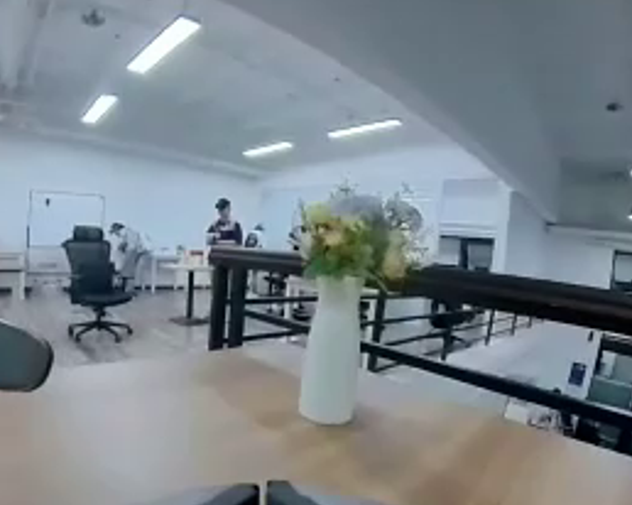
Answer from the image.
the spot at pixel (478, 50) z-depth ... 2.84 m.
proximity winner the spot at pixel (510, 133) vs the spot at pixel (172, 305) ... The spot at pixel (510, 133).
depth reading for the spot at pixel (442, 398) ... 0.71 m.
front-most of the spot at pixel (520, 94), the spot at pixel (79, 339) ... The spot at pixel (79, 339).
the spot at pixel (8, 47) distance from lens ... 3.33 m.
